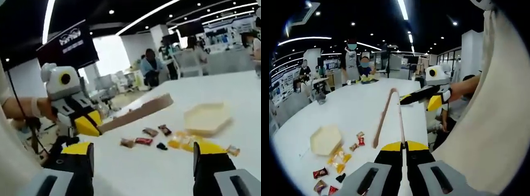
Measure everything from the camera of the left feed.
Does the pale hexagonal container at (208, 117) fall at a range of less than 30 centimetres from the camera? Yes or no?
No.

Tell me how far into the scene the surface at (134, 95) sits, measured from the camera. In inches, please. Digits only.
169.7

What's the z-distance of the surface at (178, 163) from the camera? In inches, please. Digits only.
13.2

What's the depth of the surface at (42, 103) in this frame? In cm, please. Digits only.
26.7

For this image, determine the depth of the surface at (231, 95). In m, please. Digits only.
0.539

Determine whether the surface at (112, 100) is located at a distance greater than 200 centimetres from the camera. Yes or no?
Yes.

